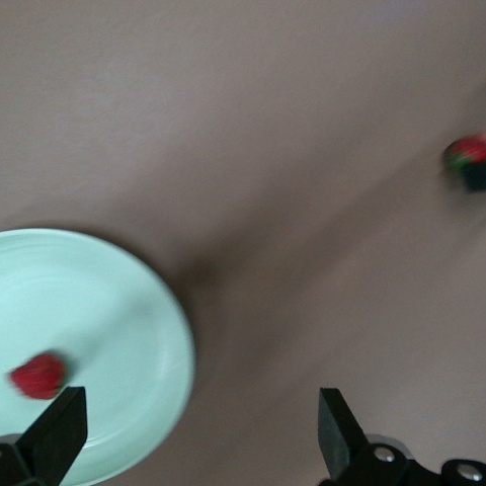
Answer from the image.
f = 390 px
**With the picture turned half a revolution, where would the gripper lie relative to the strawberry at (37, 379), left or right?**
Left.

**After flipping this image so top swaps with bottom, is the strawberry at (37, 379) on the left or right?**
Left.

